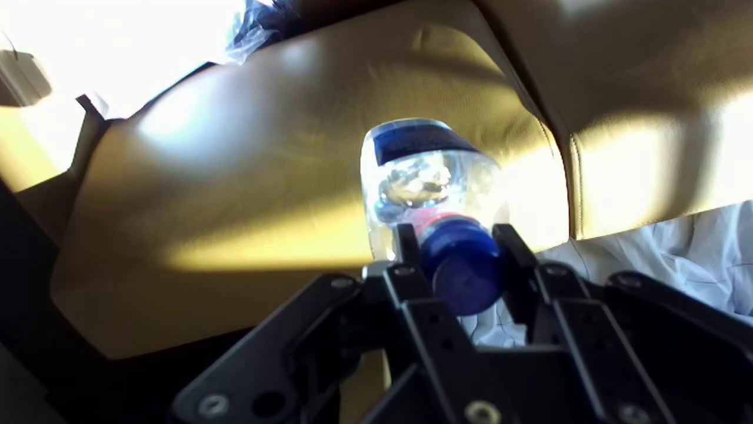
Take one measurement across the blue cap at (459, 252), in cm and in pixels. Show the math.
Physical size ≈ 3.5 cm
Edge pixels: (457, 216), (465, 315)
Apparent size = √((465 - 457)² + (315 - 216)²) = 99 px
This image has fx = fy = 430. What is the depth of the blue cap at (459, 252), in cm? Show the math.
Depth = focal length · physical size / apparent size = 430 · 3.5 / 99 = 15.2 cm
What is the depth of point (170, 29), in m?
0.641
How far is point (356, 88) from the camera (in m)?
0.517
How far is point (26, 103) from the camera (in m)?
0.546
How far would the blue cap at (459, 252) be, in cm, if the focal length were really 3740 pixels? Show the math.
Depth = focal length · physical size / apparent size = 3740 · 3.5 / 99 = 132.2 cm
